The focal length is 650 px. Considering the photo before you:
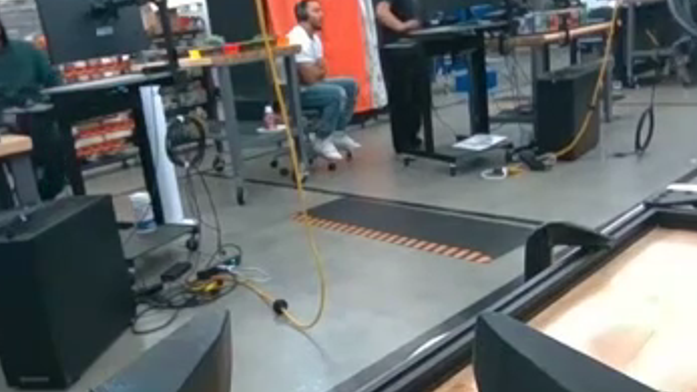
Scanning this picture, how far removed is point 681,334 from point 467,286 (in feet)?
7.197

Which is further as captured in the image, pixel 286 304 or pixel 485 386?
pixel 286 304

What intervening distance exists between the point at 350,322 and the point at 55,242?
1.128 meters

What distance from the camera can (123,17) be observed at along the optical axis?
296.1cm

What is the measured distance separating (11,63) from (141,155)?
79.1 centimetres

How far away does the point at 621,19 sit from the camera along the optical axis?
498.0cm

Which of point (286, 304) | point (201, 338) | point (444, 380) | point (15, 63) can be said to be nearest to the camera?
point (201, 338)

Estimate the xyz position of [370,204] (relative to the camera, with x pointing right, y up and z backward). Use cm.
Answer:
(12.2, -5.3, -394.3)

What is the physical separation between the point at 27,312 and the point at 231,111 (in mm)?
2663

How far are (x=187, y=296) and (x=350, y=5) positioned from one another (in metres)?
2.751

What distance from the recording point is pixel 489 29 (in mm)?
3755

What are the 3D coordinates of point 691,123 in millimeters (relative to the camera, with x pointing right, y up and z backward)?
(2377, 496, -4745)

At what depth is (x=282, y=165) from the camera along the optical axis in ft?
16.257

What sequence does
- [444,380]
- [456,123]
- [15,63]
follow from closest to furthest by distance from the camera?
[444,380], [15,63], [456,123]

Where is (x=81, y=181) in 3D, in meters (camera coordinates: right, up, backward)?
(-1.388, 0.072, -3.271)

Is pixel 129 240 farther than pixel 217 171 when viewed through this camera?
No

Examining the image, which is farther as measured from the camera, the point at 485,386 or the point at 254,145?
the point at 254,145

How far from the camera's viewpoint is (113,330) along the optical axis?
8.528ft

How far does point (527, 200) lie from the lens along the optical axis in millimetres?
3629

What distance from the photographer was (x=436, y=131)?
4.837 meters

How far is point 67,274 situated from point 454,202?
7.231 feet

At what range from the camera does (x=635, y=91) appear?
5356mm

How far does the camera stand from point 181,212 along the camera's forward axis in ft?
11.846
